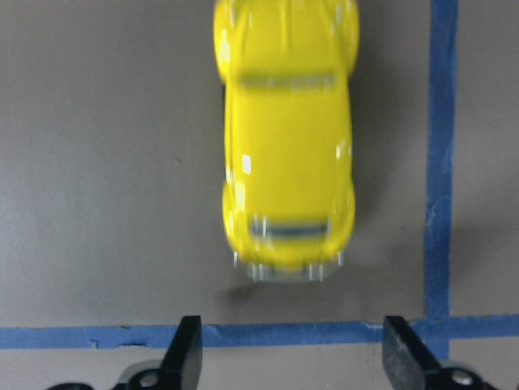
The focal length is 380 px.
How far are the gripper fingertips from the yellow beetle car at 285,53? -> around 11.1 centimeters
